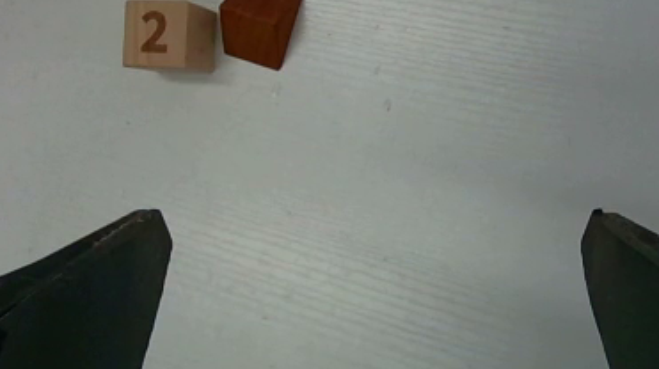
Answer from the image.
From the camera's view, to which side is the gripper displaced from the numbered cube near column 169, row 34, left or right? Format: JSON
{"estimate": "right"}

Is the gripper's horizontal pixel coordinate larger or smaller than the dark brown block near column 260, row 11's, when x is measured from the left edge of the camera image? Format: JSON
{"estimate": "larger"}

Is the numbered cube near column 169, row 34 lost if only the left half of the frame is kept? Format: JSON
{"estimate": "no"}

